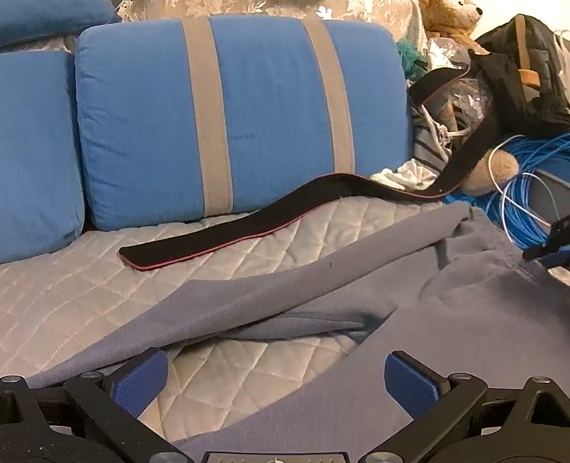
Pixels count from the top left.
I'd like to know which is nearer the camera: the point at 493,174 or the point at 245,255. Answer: the point at 245,255
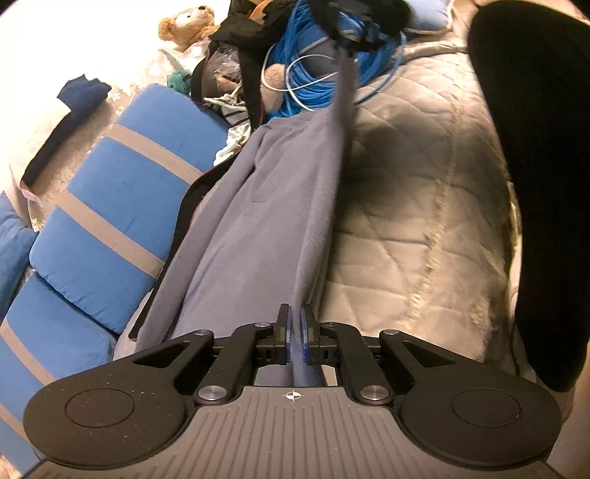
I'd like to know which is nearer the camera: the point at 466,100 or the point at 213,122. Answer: the point at 466,100
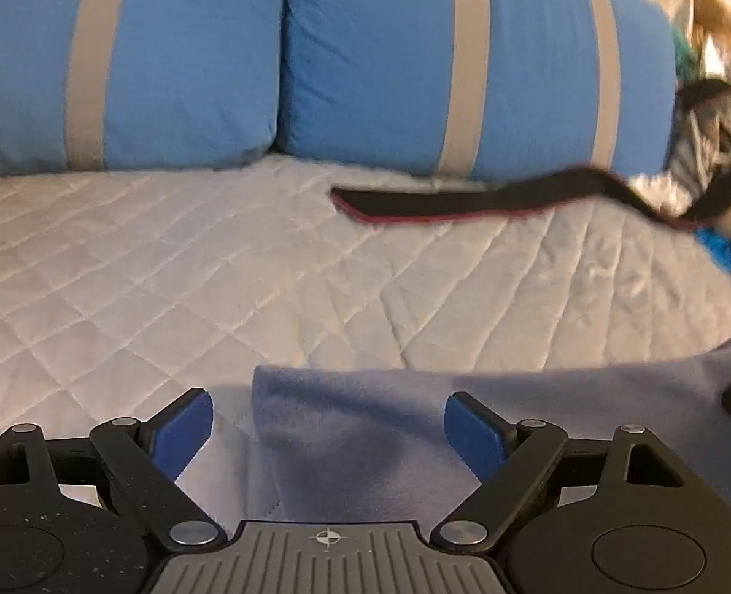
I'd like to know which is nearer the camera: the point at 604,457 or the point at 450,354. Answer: the point at 604,457
